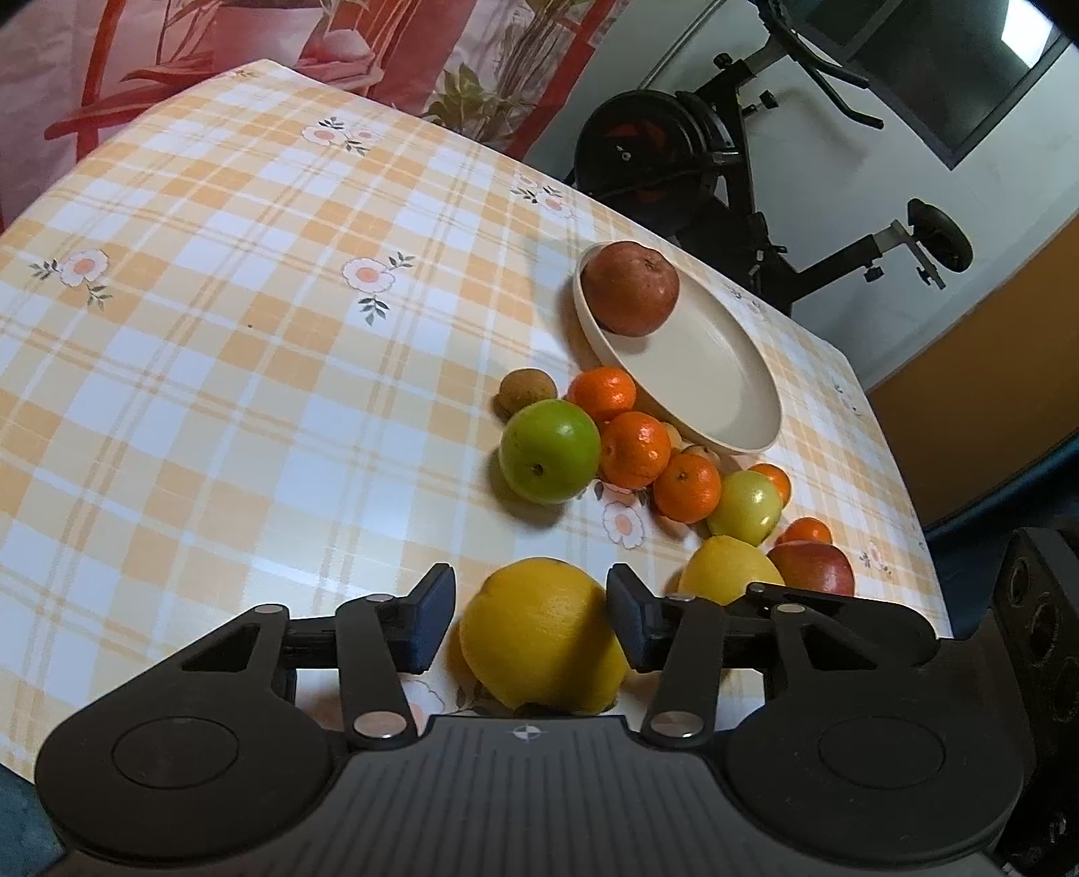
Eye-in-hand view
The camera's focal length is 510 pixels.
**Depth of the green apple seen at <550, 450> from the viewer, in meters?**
0.209 m from the camera.

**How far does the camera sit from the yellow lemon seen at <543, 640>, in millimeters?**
The depth is 146 mm.

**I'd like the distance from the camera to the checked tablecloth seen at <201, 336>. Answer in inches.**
Depth: 7.6 in.

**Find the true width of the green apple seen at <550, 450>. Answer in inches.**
About 1.7 in, judging by the image.

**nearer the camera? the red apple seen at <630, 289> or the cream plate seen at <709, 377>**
The red apple is nearer the lens.

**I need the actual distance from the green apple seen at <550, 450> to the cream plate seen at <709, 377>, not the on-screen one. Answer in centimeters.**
It's about 22.1 cm.

